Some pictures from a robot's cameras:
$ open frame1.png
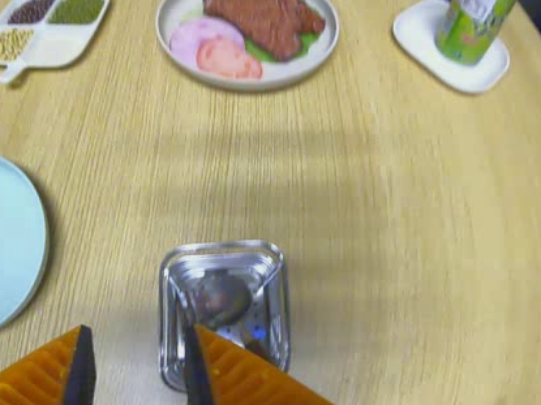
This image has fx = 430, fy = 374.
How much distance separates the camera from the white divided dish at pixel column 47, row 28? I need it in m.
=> 0.431
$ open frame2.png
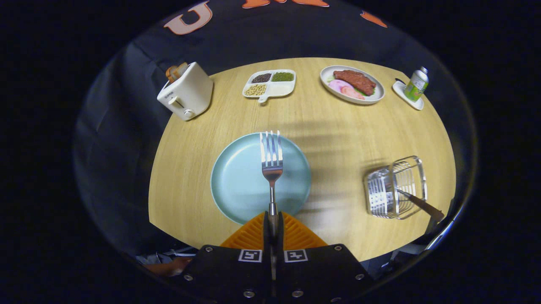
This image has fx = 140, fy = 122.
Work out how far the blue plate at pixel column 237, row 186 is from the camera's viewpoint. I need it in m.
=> 0.281
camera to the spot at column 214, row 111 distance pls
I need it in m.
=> 0.403
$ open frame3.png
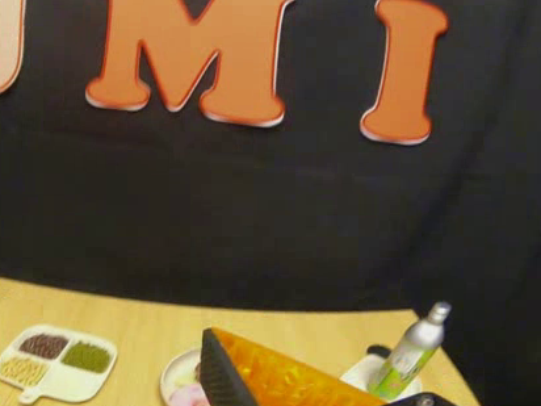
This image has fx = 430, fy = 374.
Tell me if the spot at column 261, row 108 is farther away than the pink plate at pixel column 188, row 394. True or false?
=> True
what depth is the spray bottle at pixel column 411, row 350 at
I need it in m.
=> 0.543
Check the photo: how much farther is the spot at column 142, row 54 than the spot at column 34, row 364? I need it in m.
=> 0.200
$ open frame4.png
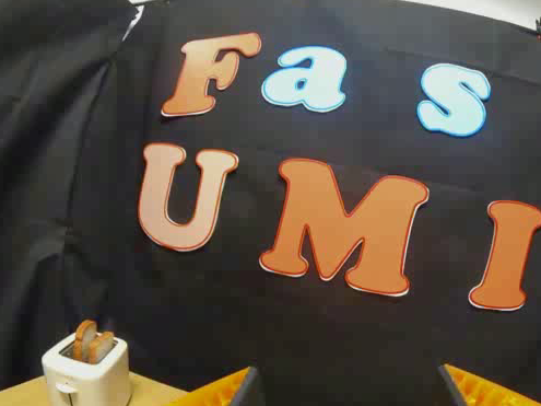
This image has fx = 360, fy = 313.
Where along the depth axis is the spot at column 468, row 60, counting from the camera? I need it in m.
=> 0.826
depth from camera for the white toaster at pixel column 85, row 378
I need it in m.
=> 0.474
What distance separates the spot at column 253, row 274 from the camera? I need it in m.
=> 0.874
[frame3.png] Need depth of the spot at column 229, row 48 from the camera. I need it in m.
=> 0.714
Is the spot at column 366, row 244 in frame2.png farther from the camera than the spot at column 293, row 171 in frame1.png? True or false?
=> False
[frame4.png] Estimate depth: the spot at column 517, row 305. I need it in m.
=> 0.689
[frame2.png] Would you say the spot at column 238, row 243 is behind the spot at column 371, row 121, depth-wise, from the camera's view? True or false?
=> False
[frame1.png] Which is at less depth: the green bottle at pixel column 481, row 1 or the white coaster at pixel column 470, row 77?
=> green bottle
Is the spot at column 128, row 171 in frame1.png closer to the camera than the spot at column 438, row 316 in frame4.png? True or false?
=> True
